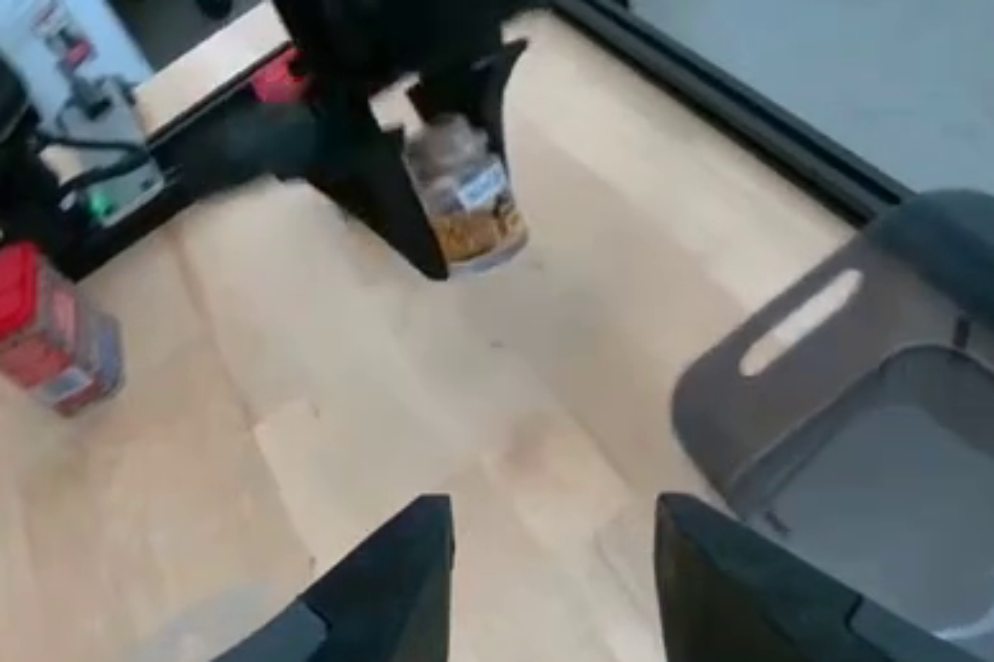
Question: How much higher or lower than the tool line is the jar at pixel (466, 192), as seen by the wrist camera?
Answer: 0.9 cm up

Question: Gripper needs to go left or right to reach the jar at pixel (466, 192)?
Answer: Left

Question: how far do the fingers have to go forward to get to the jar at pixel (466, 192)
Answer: About 23.9 cm

